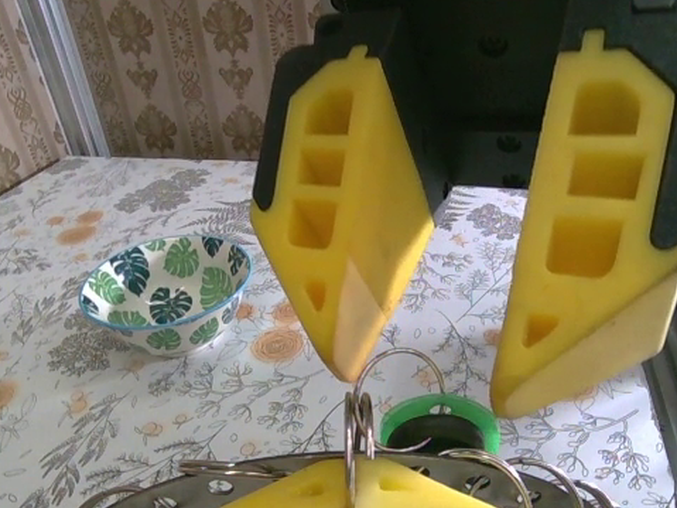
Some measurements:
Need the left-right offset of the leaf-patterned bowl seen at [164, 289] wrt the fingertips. 14.8 cm to the left
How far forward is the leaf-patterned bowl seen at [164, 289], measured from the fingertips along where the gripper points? 33.2 cm
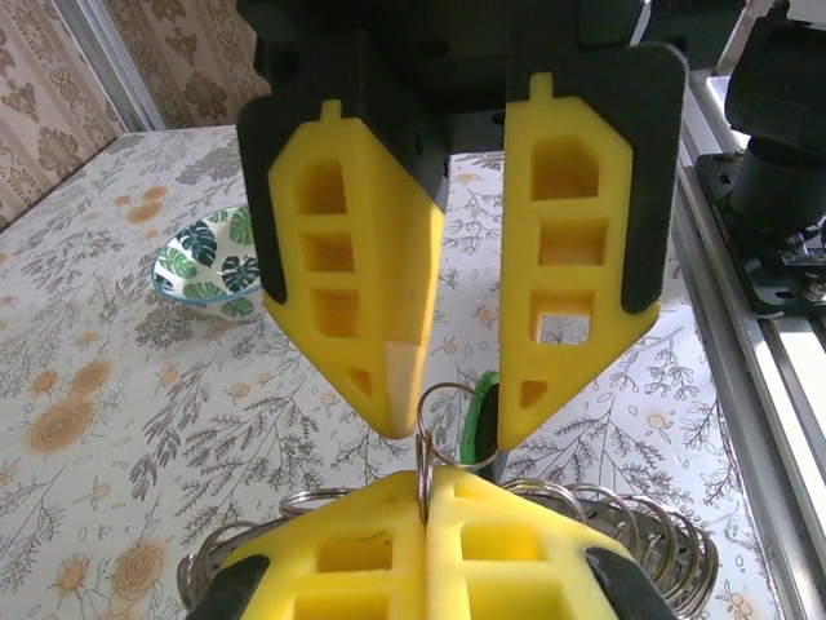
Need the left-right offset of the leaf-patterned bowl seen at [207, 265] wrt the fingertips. 17.9 cm to the left
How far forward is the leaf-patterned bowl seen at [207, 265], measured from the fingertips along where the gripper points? 32.3 cm
